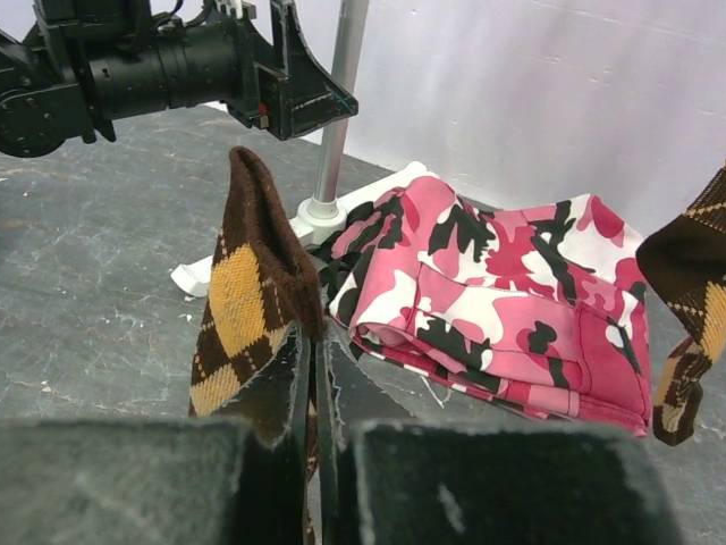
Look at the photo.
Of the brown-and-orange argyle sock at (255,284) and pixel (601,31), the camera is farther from pixel (601,31).
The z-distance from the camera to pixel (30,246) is 48 cm.
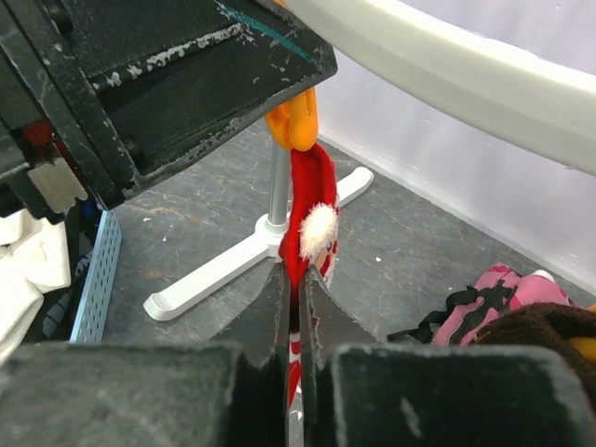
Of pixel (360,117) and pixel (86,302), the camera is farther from pixel (360,117).
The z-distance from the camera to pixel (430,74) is 8 cm.
